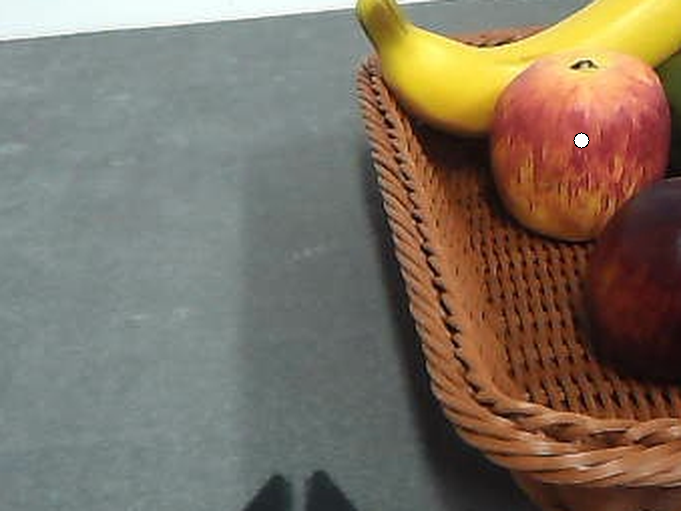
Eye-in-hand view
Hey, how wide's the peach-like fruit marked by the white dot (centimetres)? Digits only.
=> 6.8
